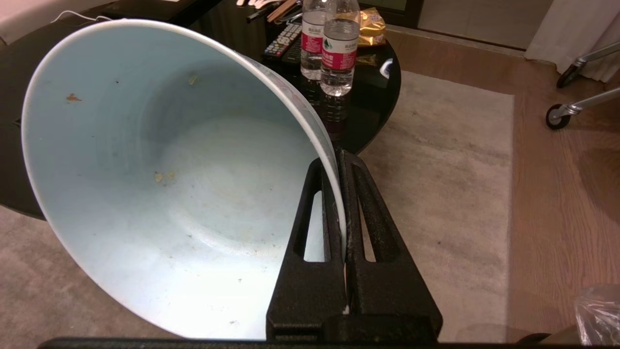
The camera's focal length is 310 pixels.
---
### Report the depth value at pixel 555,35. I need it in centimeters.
The camera is 148.8 cm from pixel 555,35.

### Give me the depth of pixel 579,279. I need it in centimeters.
Depth: 84.3 cm.

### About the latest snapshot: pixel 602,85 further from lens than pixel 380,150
Yes.

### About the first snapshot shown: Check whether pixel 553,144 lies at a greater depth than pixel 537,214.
Yes.

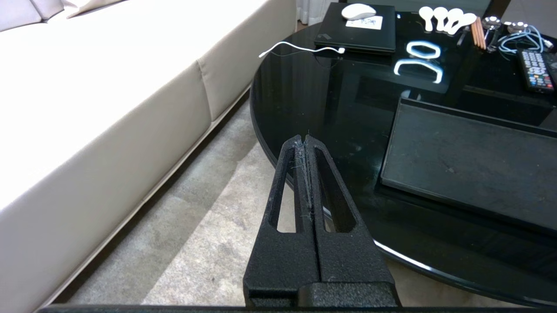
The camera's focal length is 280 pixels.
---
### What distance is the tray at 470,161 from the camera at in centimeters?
The camera is 48.1 cm from the tray at 470,161.

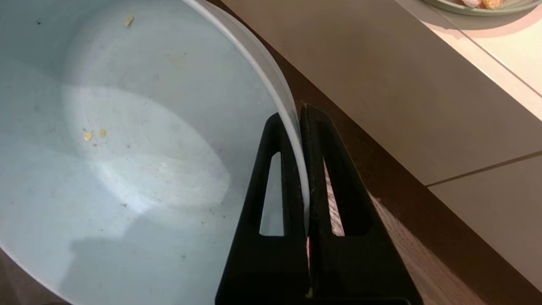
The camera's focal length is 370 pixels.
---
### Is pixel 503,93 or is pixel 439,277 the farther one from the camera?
Pixel 439,277 is more distant.

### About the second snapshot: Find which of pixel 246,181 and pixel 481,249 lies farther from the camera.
I'd go with pixel 246,181.

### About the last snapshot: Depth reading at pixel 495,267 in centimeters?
68.8 cm, roughly.

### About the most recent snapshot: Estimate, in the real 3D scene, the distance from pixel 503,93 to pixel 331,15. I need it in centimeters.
My estimate is 20.8 cm.

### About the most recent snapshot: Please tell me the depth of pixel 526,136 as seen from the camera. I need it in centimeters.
Somewhere near 34.5 cm.

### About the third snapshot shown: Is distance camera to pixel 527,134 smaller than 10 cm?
No.

